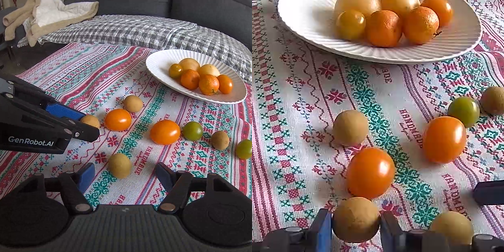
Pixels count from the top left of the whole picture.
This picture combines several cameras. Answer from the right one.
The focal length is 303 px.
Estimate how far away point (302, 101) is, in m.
0.24
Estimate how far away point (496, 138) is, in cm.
24.4
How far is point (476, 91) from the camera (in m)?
0.28
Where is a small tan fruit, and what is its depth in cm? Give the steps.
Pixel: (356, 219)
Endpoints: (356, 196), (356, 243)
Size in the image = 243 - 196 = 47 px
True size ~ 2.3 cm
Depth = focal length * true size / size in the image = 303 * 2.3 / 47 = 14.8 cm
